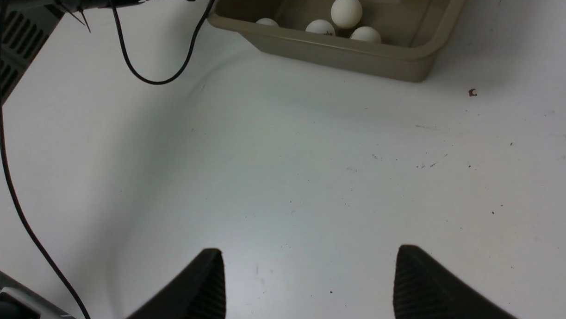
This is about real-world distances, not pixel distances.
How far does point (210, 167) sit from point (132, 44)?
0.305 m

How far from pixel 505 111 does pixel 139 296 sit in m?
0.461

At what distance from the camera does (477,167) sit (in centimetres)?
42.6

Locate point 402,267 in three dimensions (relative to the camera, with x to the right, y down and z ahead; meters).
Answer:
(0.031, 0.028, 0.107)

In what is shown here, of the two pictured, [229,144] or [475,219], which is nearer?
[475,219]

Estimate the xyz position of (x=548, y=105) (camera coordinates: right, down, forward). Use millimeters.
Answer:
(273, -55, 427)

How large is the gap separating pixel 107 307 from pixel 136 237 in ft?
0.290

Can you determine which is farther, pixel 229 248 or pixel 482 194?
pixel 229 248

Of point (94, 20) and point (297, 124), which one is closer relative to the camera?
point (297, 124)

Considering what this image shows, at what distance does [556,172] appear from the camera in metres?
0.398

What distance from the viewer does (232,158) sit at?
21.29 inches

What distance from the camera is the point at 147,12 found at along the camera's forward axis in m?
0.737

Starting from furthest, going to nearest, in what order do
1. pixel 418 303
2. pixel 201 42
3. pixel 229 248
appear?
pixel 201 42, pixel 229 248, pixel 418 303

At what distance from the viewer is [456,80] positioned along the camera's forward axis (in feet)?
1.565

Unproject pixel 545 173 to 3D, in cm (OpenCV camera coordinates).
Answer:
(25.4, 1.4, 40.0)

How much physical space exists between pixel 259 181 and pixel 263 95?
5.01 inches

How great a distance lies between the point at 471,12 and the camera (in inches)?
20.03

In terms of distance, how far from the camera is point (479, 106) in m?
0.453

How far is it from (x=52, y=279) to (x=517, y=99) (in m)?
0.603

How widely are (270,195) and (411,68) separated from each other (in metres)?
0.215

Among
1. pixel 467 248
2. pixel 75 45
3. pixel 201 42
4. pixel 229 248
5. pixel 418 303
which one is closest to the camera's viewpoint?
pixel 418 303

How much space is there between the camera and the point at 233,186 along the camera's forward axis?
0.521 meters

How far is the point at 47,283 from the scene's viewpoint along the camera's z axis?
22.00 inches
